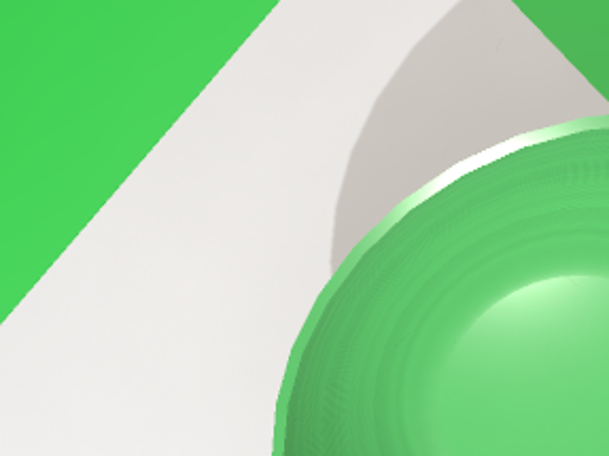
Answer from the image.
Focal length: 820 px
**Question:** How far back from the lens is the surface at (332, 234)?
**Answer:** 23.1 centimeters

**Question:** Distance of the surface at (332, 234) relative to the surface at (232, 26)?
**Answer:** 6.2 centimeters

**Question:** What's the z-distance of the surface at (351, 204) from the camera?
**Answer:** 22.9 centimeters

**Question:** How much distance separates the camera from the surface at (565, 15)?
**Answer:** 21.7 centimeters

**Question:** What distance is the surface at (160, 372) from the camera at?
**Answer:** 24.1 centimeters

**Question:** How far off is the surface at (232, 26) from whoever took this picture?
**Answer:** 21.6 centimeters

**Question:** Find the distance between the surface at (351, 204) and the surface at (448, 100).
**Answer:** 3.8 centimeters

